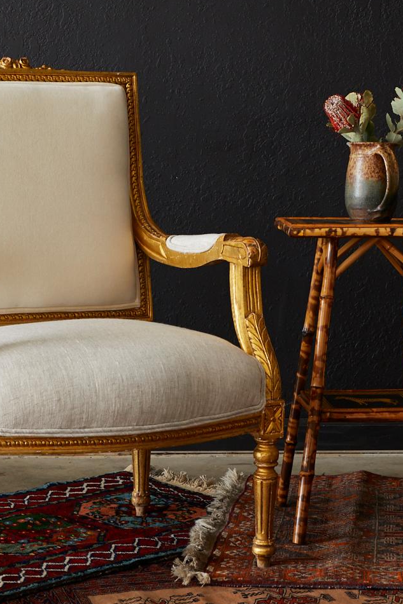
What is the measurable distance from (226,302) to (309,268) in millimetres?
291

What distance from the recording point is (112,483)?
293 cm

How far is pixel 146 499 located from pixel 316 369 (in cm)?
58

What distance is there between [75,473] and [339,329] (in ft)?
3.14

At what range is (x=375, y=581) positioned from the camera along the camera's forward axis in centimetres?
220

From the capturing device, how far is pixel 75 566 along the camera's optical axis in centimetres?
228

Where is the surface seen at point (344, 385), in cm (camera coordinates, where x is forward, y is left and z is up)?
(337, -47, -27)

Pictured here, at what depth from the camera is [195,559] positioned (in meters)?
2.29

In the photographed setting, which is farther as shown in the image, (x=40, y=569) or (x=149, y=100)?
(x=149, y=100)

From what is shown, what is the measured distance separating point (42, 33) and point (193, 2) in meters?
0.49

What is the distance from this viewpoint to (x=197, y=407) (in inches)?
81.2

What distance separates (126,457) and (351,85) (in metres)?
1.39

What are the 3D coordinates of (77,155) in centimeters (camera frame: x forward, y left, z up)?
(249, 30, 36)

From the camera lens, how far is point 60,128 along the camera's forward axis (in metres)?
2.48

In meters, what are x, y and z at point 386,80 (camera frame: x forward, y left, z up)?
(3.27, -0.60, 0.72)

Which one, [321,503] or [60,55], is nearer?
[321,503]

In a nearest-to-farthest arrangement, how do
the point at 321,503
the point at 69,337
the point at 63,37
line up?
the point at 69,337, the point at 321,503, the point at 63,37

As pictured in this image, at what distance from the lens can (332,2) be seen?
10.6 feet

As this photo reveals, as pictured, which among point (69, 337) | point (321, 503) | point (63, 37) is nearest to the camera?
point (69, 337)

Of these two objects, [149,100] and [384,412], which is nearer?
[384,412]

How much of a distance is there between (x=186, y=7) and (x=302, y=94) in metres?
0.46

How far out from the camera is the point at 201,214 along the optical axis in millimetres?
3306

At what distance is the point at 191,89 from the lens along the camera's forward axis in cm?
326
